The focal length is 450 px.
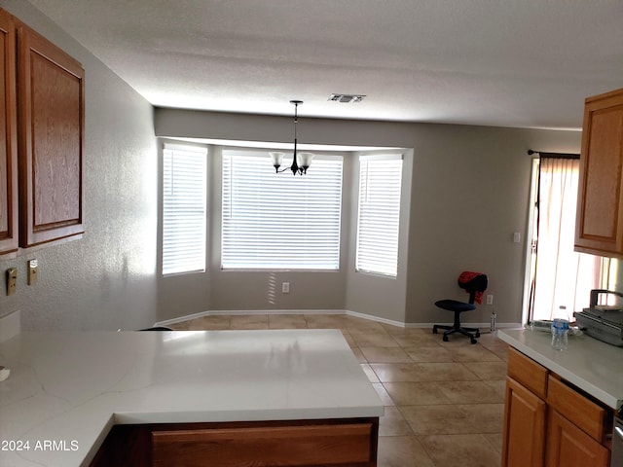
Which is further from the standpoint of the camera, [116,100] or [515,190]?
[515,190]

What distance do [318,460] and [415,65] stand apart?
2.46 metres

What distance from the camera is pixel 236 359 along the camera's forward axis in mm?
1889

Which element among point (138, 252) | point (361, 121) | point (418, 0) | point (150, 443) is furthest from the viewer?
point (361, 121)

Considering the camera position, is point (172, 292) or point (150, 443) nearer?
point (150, 443)

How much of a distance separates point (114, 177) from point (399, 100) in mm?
2528

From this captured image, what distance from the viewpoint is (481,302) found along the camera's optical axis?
5.55 m

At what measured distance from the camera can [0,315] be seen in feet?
6.52

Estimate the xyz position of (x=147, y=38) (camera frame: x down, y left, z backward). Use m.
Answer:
(-1.14, 0.96, -2.64)

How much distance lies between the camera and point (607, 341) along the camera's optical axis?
2.30 meters

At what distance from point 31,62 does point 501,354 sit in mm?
4769

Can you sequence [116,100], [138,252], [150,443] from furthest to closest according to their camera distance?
1. [138,252]
2. [116,100]
3. [150,443]

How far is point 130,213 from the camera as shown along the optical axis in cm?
399

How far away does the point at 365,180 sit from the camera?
5.81 metres

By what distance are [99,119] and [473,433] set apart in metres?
3.40

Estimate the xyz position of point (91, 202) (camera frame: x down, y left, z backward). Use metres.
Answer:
(-0.21, 1.48, -3.02)

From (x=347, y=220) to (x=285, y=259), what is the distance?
0.98 meters

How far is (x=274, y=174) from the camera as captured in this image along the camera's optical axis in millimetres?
5863

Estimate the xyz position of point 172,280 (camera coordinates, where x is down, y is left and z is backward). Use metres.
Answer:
(0.56, 1.65, -5.35)

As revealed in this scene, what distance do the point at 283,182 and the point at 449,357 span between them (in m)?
2.93

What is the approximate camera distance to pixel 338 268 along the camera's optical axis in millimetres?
6086

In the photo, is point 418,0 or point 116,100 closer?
point 418,0

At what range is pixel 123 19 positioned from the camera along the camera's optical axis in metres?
2.37
